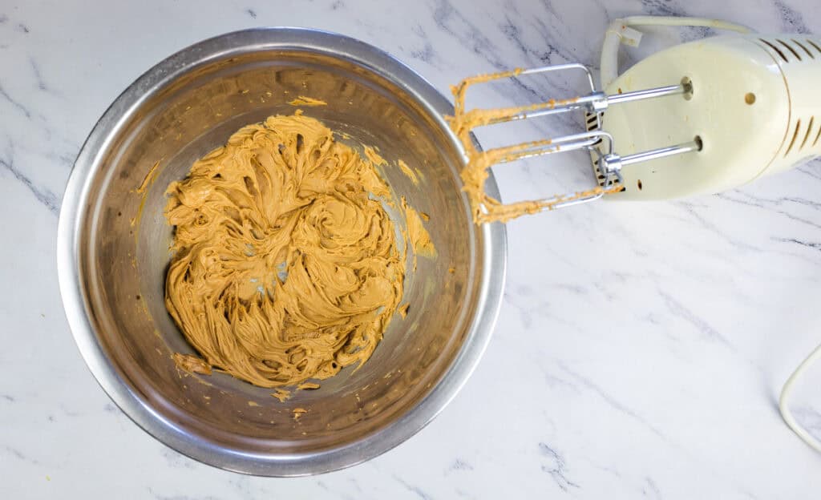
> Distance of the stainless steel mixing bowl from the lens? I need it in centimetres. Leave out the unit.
57.7
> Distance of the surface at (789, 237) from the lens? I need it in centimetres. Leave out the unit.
65.3
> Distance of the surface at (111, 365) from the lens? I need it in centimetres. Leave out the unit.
50.2
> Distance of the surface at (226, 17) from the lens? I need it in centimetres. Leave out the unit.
61.9
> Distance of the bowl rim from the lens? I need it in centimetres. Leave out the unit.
49.9
